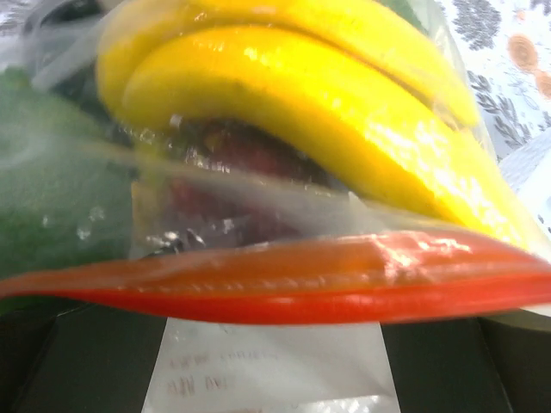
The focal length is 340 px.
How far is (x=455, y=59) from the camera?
0.991 feet

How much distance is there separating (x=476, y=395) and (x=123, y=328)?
91 mm

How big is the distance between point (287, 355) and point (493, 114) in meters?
0.278

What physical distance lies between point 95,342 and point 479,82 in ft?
1.164

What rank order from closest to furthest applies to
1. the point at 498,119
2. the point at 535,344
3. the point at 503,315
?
1. the point at 535,344
2. the point at 503,315
3. the point at 498,119

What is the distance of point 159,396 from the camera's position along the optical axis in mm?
194

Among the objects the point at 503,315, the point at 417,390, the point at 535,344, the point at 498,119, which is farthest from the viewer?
the point at 498,119

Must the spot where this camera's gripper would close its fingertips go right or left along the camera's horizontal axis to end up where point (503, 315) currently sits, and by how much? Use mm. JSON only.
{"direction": "right", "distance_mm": 52}

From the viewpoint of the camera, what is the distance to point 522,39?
33.2 centimetres

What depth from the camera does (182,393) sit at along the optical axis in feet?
0.649

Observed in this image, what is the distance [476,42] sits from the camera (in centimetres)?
31.2

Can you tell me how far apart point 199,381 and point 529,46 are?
1.380 feet

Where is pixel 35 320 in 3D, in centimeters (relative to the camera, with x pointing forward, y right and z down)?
(6.8, -4.9, 2.3)

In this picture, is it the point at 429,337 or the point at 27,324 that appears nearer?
the point at 27,324

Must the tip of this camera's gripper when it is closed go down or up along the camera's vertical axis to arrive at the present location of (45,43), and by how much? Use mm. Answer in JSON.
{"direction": "up", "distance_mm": 116}

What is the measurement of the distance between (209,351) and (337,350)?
0.084 m

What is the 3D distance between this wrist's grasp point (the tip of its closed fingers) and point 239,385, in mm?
108

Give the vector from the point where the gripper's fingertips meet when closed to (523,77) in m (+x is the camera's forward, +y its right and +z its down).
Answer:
(0.176, 0.242, -0.149)

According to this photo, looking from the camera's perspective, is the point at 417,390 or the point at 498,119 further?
the point at 498,119

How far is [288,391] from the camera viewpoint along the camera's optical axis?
21.5 cm

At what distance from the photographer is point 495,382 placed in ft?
0.210

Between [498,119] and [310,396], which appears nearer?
[310,396]

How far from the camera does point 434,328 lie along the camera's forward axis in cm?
8.9

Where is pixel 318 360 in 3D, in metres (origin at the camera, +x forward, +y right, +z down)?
(0.223, 0.029, 0.099)

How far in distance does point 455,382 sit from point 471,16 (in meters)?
0.355

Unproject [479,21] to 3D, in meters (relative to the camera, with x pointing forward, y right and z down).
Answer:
(0.317, 0.194, -0.179)

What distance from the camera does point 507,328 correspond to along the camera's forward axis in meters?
0.063
